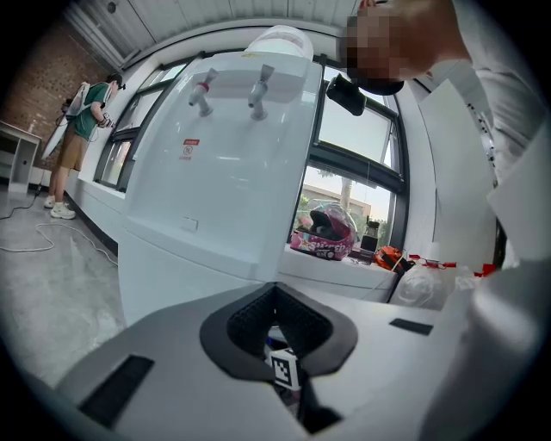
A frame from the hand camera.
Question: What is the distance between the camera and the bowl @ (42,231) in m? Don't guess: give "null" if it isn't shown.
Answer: null

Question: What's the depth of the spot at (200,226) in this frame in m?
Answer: 0.177

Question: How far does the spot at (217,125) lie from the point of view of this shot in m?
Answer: 0.186

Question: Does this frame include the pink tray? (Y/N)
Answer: N

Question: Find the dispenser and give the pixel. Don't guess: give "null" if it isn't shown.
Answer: (216,190)

